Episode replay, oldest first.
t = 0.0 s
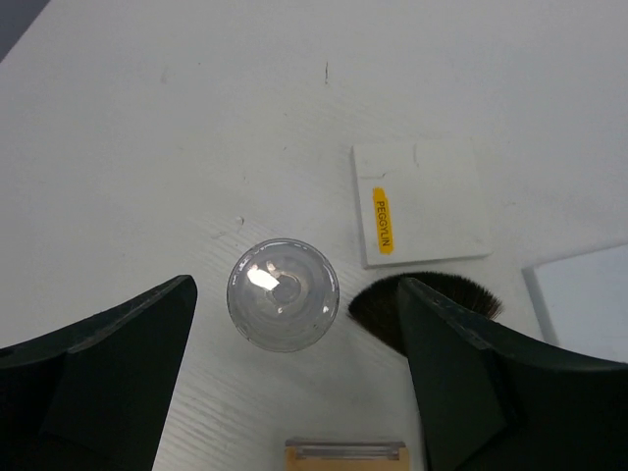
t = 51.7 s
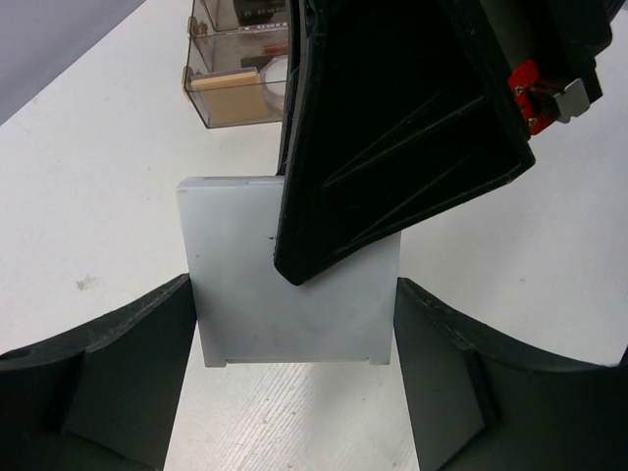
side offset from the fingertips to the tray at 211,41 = 120 mm left
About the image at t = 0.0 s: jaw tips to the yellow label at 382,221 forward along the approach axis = 71 mm
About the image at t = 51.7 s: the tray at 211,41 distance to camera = 476 mm
